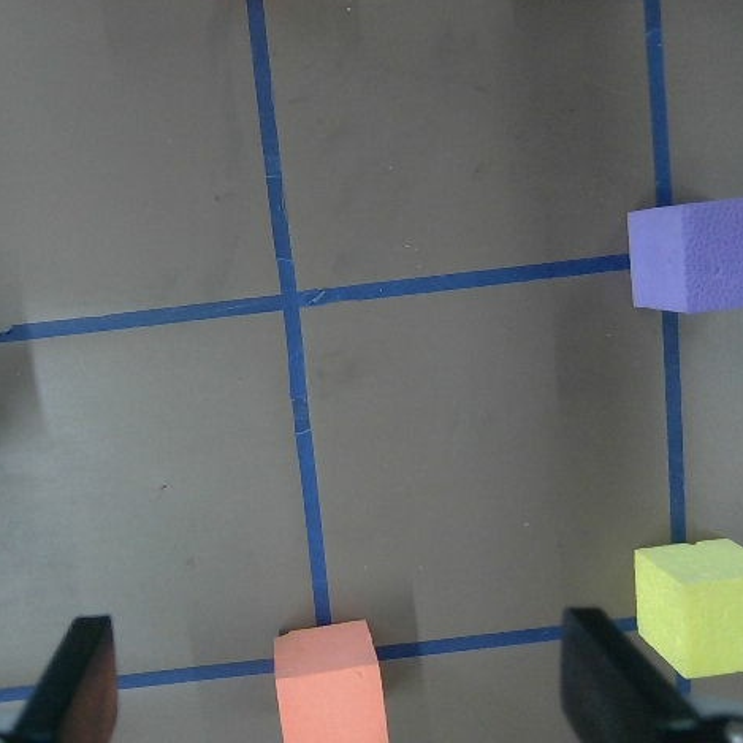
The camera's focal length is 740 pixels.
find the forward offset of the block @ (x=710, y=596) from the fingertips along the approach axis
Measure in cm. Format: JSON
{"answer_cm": 25.7}
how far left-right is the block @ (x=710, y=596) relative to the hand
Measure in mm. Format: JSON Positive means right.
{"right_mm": 238}
